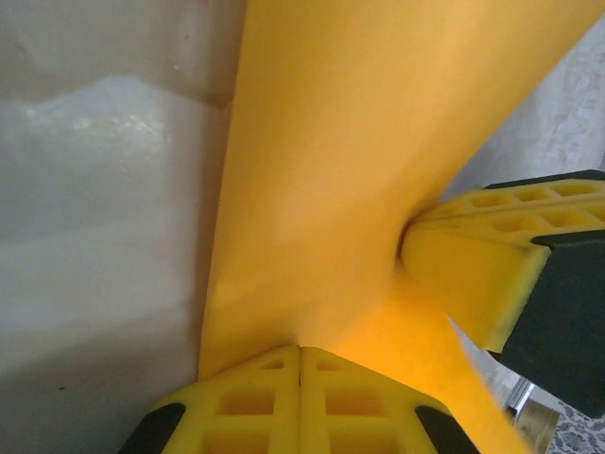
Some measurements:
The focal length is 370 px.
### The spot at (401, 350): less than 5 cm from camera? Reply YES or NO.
NO

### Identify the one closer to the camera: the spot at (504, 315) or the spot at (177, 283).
spot at (177, 283)

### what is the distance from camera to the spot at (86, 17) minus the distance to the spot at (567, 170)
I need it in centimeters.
-26.3

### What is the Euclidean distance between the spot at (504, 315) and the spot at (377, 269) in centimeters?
3.5

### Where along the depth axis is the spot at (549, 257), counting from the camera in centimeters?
8.8

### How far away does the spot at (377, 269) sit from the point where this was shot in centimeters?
11.1

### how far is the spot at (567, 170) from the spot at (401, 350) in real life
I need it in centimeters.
27.7

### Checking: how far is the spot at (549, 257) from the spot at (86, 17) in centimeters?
10.2

